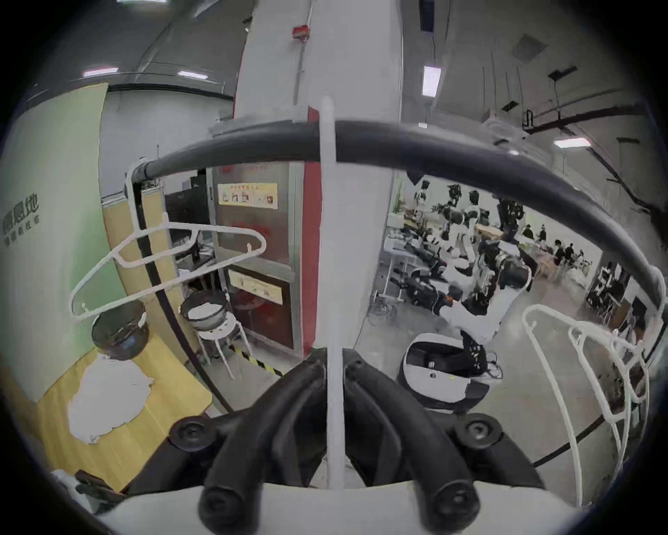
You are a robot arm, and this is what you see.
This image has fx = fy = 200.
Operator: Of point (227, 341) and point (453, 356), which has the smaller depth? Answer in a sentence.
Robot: Of point (227, 341) and point (453, 356), the one in front from the camera's view is point (453, 356).
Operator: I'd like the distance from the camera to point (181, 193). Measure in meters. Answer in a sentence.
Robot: The range from the camera to point (181, 193) is 1.14 metres.
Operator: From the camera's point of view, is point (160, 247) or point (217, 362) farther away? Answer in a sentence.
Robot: Comparing how far point (217, 362) and point (160, 247) are from the camera, the farther is point (217, 362).
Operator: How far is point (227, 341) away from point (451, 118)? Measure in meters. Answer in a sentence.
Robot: Point (451, 118) lies at a distance from point (227, 341) of about 6.45 metres.
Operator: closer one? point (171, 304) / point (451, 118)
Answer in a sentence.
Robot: Of point (451, 118) and point (171, 304), the one nearer the lens is point (171, 304).
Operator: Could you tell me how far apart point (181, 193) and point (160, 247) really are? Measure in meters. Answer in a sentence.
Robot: Going straight from point (181, 193) to point (160, 247) covers 0.48 metres.
